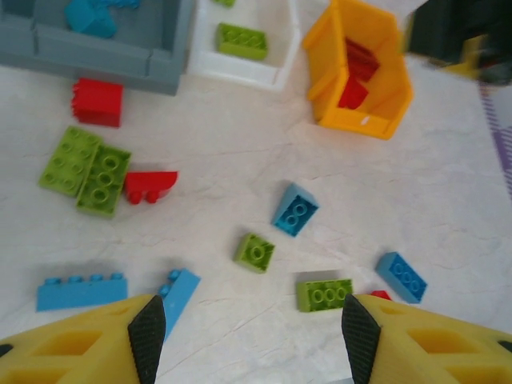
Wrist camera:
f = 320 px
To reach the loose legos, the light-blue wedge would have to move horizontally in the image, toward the right.
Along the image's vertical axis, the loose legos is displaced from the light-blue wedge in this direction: up.
